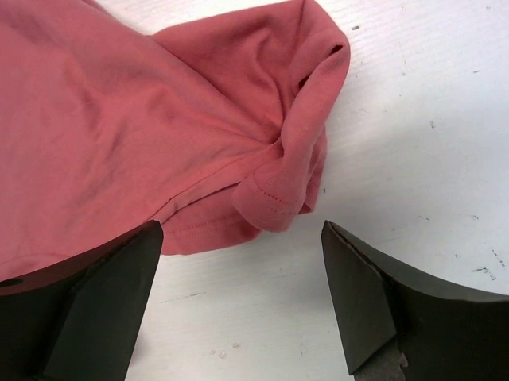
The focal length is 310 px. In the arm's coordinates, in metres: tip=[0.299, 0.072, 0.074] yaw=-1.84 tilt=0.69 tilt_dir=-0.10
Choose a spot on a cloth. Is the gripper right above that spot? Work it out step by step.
Cloth: pixel (186, 127)
Going straight down, the gripper lands at: (249, 216)
Offset right in the picture ≈ -0.048 m
Offset up in the picture ≈ 0.048 m
Picture right, in the arm's axes = (cos(yaw), sin(yaw)) = (cos(-1.84), sin(-1.84)) = (-0.266, -0.964)
Picture up, in the arm's axes = (-sin(yaw), cos(yaw)) = (0.964, -0.266)
Move = offset right * picture right + offset up * picture up = -0.048 * (-0.266, -0.964) + 0.048 * (0.964, -0.266) = (0.059, 0.034) m
Goal = tip + move = (0.299, 0.072) + (0.059, 0.034) = (0.358, 0.106) m
Length of the move = sqrt(0.059^2 + 0.034^2) = 0.068 m
Lined up (within 0.02 m)? 0.068 >= 0.02, so no
